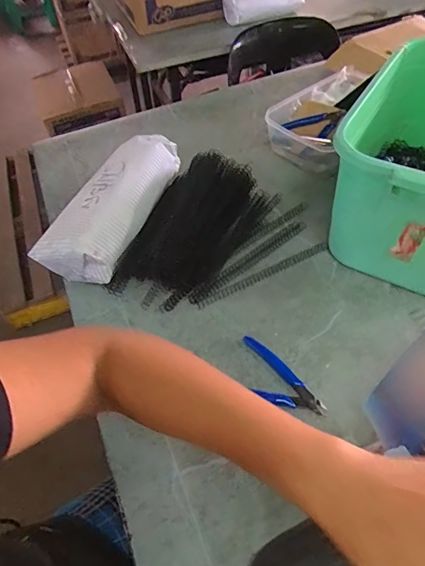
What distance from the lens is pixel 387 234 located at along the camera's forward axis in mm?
502

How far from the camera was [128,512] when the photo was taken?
41.7 cm

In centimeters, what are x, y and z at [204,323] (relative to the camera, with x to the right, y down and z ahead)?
(-1.0, 5.4, 54.7)

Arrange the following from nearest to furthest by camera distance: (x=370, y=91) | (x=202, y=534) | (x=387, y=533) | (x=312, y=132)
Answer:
1. (x=387, y=533)
2. (x=202, y=534)
3. (x=370, y=91)
4. (x=312, y=132)

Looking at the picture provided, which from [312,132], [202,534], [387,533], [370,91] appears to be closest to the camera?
[387,533]

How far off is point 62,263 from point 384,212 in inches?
16.57

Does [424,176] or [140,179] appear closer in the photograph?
[424,176]

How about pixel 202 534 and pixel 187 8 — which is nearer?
pixel 202 534

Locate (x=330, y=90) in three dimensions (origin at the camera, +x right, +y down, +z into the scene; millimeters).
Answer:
(224, -366, 784)

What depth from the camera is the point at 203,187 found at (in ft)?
1.969

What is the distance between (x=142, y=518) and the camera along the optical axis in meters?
0.412

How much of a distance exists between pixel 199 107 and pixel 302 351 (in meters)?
0.634

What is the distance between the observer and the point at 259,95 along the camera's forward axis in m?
0.875

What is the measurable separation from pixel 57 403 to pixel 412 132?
689mm

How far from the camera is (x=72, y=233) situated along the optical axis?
56.2cm

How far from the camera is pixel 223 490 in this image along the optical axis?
1.382 feet

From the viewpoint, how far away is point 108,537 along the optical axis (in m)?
0.525

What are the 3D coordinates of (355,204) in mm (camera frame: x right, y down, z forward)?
(176, -96, 507)

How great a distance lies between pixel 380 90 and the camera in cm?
54.8

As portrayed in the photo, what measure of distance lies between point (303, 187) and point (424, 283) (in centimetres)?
26.3

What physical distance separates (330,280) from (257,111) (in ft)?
1.502

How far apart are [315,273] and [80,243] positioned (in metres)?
0.324
